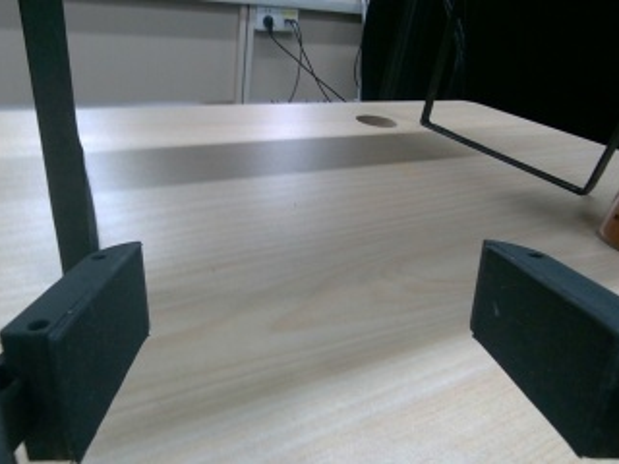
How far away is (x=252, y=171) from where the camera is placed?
39.0cm

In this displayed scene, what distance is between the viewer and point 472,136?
0.612 meters

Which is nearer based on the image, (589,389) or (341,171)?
(589,389)

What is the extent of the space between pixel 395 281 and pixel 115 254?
0.206m

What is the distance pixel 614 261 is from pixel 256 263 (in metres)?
0.275

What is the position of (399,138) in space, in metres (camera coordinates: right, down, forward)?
(0.114, -0.120, 0.551)

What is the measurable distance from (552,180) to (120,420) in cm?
48.8

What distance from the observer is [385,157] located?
1.565ft

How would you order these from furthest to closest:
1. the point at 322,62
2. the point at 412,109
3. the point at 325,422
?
1. the point at 322,62
2. the point at 412,109
3. the point at 325,422

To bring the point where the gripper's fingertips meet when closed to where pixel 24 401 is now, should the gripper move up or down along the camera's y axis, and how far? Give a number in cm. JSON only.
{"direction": "down", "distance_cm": 1.8}

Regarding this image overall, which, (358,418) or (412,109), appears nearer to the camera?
(358,418)

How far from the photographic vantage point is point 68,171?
0.156 m

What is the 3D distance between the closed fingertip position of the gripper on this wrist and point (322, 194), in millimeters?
256

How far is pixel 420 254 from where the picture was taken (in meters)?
0.303

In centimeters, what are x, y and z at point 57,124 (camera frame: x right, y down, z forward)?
(-9.0, -3.8, 14.3)

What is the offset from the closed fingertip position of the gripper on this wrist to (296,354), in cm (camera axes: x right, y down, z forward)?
(-0.7, 5.1, 8.8)

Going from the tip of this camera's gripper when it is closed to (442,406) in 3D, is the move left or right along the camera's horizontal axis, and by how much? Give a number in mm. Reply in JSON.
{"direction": "right", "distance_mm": 58}

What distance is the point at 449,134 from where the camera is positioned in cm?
59.1

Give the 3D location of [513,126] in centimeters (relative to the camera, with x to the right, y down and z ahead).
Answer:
(32.4, -16.8, 69.6)

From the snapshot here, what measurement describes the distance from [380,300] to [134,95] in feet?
4.833

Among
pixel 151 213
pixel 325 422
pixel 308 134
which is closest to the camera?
pixel 325 422

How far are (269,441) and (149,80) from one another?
5.042 feet

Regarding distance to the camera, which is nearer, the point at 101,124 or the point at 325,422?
the point at 325,422

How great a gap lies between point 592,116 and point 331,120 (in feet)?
2.588

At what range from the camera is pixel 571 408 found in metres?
0.077

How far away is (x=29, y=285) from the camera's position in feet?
0.694

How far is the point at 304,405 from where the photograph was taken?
0.178m
